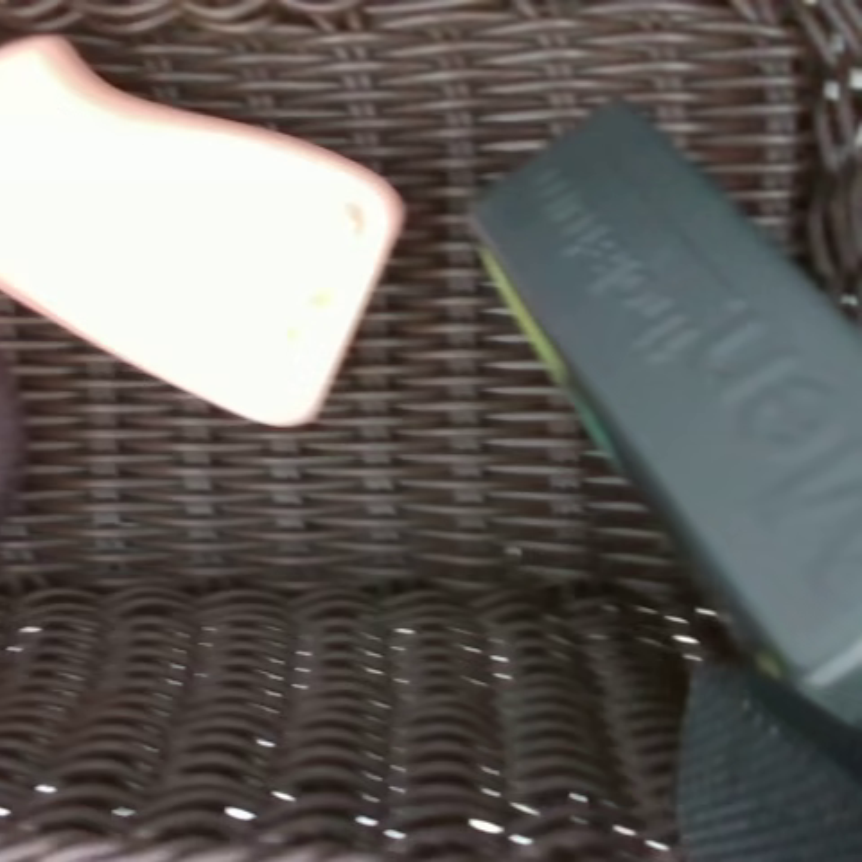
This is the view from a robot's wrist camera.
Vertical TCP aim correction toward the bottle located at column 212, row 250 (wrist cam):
up
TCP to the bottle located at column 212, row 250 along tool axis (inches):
4
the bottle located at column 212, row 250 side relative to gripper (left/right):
left
